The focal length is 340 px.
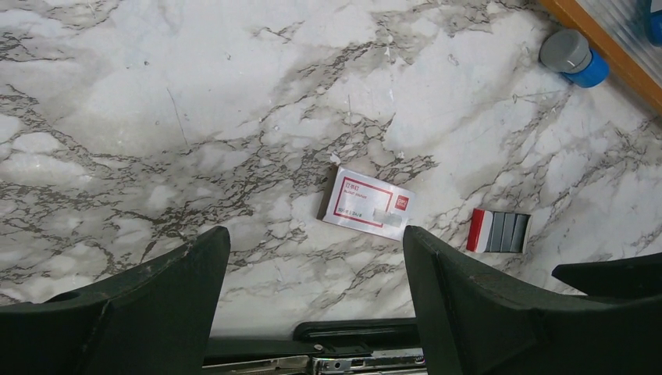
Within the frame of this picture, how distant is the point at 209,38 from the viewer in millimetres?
192

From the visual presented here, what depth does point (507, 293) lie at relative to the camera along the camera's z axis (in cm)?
7.6

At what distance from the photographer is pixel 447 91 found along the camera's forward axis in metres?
0.269

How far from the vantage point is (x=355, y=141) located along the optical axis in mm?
241

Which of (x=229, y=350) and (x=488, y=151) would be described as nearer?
(x=229, y=350)

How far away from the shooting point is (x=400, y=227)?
255 millimetres

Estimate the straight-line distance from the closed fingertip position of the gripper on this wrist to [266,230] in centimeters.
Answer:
8.3

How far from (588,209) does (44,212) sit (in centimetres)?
47.9

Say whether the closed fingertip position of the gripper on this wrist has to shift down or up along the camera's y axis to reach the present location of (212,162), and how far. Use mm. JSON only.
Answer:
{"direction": "up", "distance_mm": 36}

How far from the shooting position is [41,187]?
170 millimetres

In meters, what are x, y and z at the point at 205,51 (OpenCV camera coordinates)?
(-0.074, -0.080, 0.192)

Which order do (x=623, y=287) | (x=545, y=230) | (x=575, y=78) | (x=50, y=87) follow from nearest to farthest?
(x=50, y=87) → (x=623, y=287) → (x=575, y=78) → (x=545, y=230)

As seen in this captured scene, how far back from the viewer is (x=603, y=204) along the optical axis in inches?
15.24

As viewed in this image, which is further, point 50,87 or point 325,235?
point 325,235

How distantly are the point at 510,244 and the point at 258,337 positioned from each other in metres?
0.239

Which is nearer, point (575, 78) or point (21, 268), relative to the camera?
point (21, 268)

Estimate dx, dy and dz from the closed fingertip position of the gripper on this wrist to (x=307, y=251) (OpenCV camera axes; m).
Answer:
(-0.011, 0.024, 0.088)

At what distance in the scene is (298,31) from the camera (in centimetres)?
21.3

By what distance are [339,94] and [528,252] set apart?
258 millimetres

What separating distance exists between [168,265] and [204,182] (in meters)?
0.113

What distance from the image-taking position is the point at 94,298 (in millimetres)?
71

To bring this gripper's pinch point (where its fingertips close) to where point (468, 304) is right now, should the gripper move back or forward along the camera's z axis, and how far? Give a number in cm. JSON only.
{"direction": "back", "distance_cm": 6.6}

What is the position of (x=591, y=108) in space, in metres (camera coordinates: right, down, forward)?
(0.271, -0.087, 0.352)

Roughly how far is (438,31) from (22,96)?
0.856ft

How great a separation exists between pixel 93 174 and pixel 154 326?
0.132 metres

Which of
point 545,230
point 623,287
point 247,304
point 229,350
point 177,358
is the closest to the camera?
point 177,358

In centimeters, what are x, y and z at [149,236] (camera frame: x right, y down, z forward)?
(-10.7, 2.6, 19.4)
